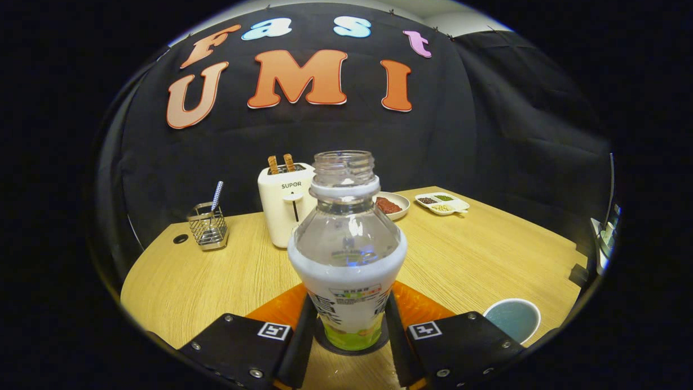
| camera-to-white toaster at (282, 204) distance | 11.6 inches. |
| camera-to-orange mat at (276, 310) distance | 3.4 inches. |
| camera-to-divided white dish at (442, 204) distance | 19.3 inches. |
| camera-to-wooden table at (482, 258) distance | 9.8 inches. |
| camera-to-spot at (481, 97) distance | 28.1 inches. |
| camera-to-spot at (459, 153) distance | 32.0 inches. |
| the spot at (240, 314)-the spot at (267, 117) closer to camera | The spot at (240, 314). |
